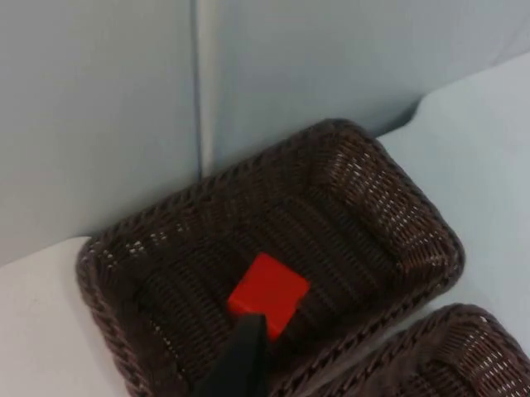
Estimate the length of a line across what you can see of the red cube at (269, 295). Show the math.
Real size ≈ 5.0 cm
Endpoints: (242, 277), (294, 313)
Size in pixels = √((294 - 242)² + (313 - 277)²) = 63 px
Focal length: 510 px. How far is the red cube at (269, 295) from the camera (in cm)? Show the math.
Depth = focal length × real size / size in pixels = 510 × 5.0 / 63 = 40.5 cm
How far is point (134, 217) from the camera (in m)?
0.418
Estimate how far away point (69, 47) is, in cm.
29.9
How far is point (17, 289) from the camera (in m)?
0.456
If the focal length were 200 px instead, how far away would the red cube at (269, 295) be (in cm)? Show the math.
Depth = focal length × real size / size in pixels = 200 × 5.0 / 63 = 15.9 cm
